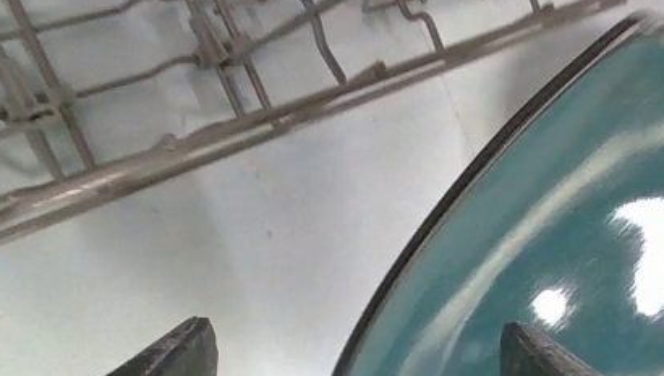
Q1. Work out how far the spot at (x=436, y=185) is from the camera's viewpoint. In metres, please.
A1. 0.379 metres

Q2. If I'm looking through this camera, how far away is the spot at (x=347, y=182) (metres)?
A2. 0.352 metres

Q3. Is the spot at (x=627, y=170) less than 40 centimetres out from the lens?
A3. Yes

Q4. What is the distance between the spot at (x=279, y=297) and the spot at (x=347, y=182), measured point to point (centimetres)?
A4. 6.9 centimetres

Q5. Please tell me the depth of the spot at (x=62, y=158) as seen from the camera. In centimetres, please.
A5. 28.6 centimetres

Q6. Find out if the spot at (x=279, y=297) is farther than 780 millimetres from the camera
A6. No

